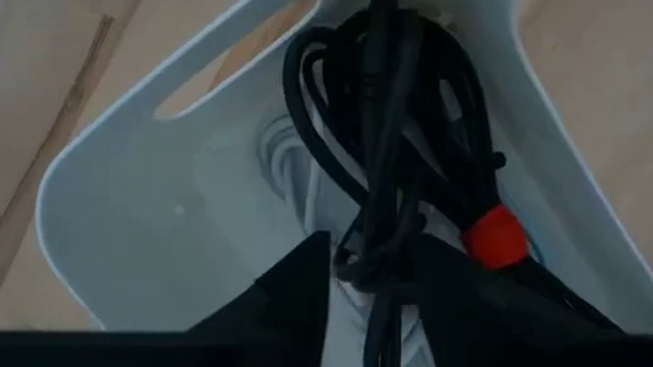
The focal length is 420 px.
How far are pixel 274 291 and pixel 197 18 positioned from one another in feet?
0.480

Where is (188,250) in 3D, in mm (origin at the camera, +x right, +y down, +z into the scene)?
(-61, 29, 187)

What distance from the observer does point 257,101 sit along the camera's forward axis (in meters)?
0.180

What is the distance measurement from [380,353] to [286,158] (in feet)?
0.290

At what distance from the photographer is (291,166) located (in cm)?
18.4

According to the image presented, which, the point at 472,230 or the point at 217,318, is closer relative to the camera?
the point at 217,318

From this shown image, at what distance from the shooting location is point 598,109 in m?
0.180

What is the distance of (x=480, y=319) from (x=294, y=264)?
0.036 metres

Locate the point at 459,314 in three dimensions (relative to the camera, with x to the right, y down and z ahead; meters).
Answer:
(0.025, 0.024, 0.076)

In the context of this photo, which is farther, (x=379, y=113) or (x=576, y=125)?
(x=576, y=125)

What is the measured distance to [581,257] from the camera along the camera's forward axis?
7.23 inches

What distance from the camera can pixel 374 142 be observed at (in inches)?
5.02

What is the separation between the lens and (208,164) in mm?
189

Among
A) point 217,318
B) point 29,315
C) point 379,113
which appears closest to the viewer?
point 217,318

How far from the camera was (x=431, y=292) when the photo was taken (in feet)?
0.297

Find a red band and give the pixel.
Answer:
(495, 238)

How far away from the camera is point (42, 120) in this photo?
0.194 metres

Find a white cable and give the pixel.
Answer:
(283, 160)

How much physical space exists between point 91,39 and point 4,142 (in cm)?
6.6
